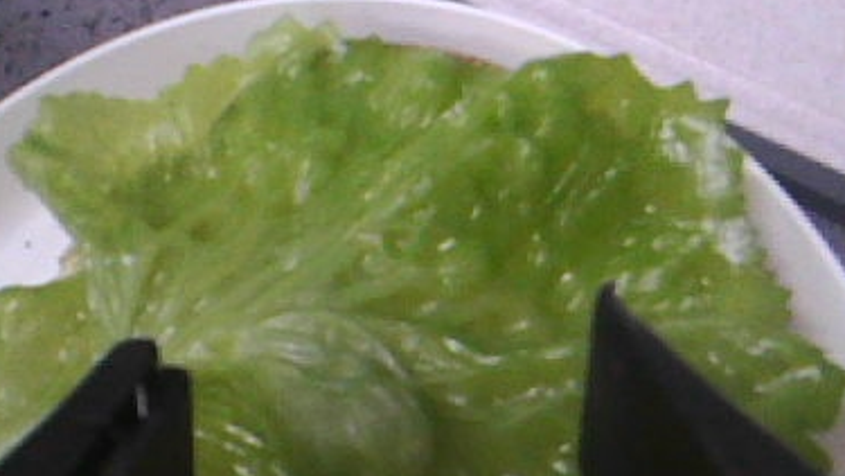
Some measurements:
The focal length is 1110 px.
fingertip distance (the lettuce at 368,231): 0.052 m
